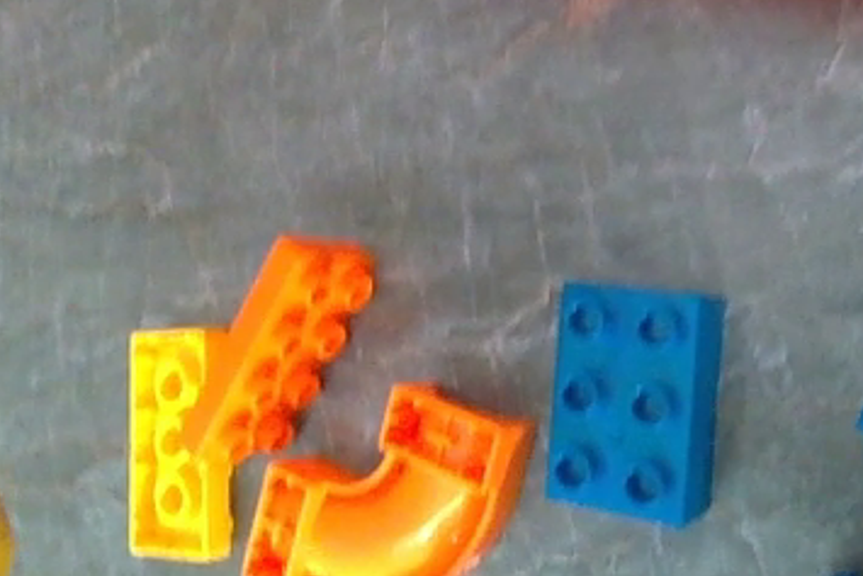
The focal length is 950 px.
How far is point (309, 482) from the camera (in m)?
0.24
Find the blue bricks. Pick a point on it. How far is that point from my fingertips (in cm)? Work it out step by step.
Where the fingertips would meet: pixel (490, 536), depth ≈ 9.3 cm
Blue bricks: pixel (638, 399), depth ≈ 19.8 cm
Ahead = object depth − fingertip depth = 19.8 − 9.3 = 10.5 cm
Right of the fingertips ≈ 3.1 cm
Down from the fingertips ≈ 1.1 cm
Distance = √(ahead² + right² + down²) = √(10.5² + 3.1² + 1.1²) = 11.0 cm
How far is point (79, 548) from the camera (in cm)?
31.0
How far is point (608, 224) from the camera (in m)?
0.23
